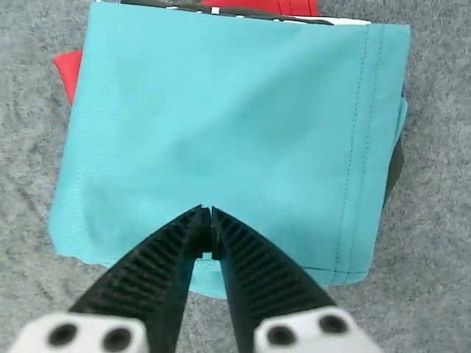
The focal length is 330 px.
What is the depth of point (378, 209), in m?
0.160
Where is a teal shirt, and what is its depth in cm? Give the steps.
Pixel: (220, 110)
Edge pixels: (68, 126), (390, 159)
Apparent size = √((390 − 68)² + (159 − 126)²) = 324 px
Actual size ≈ 16.1 cm
Distance = focal length × actual size / apparent size = 330 × 16.1 / 324 = 16.4 cm
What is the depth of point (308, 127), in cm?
16.4
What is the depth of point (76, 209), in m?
0.168
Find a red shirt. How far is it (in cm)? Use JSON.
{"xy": [65, 62], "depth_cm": 21.9}
